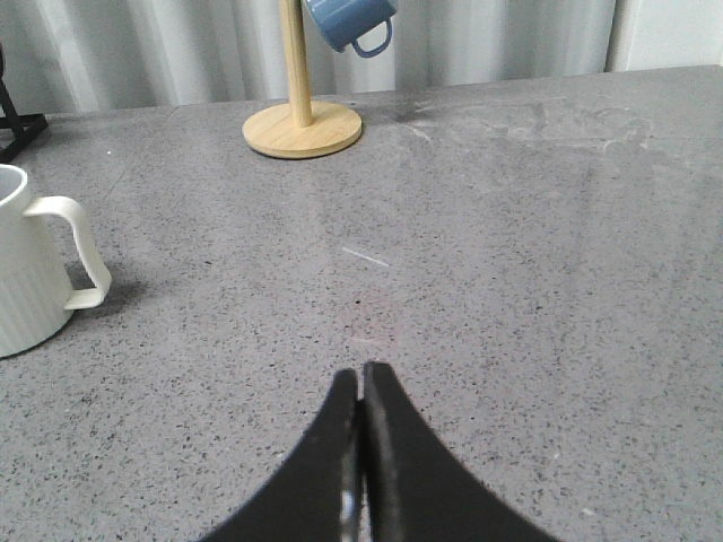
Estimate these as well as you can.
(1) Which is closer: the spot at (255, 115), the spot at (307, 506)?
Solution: The spot at (307, 506)
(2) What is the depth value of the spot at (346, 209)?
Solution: 18.3 inches
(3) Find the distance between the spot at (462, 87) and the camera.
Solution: 27.1 inches
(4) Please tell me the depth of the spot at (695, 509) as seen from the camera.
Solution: 9.4 inches
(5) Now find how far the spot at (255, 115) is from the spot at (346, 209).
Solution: 8.7 inches
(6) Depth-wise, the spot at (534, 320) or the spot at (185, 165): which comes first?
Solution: The spot at (534, 320)
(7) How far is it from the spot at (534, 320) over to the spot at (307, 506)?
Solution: 11.7 inches
